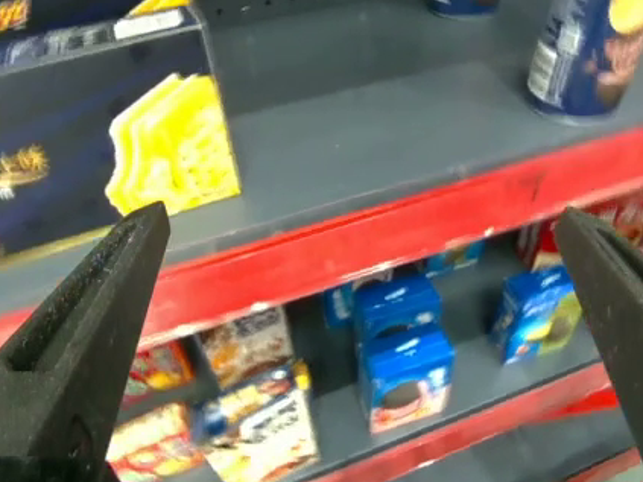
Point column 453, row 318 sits 69.8 cm from the camera.
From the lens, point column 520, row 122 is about 35.0 cm away.
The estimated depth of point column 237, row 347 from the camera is 59.1 cm.
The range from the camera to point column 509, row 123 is 34.9 cm.
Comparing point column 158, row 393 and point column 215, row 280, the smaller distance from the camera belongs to point column 215, row 280.
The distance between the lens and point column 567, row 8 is 30.0 cm.
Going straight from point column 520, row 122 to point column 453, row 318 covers 40.2 cm.
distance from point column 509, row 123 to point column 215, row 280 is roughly 23.1 cm
